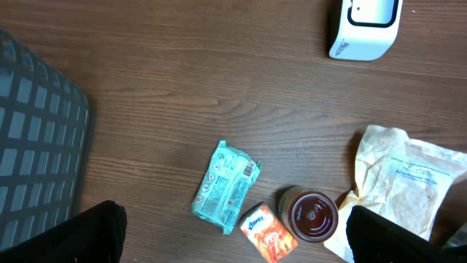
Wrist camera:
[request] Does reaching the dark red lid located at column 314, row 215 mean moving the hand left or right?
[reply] right
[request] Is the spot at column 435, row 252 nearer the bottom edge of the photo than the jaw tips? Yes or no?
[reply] yes
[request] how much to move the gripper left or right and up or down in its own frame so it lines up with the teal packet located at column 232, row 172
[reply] 0.1 inches left, 5.7 inches down
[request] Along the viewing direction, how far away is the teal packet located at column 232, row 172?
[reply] about 14.4 inches
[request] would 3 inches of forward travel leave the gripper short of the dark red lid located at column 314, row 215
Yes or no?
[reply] yes
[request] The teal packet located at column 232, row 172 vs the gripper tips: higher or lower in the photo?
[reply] higher
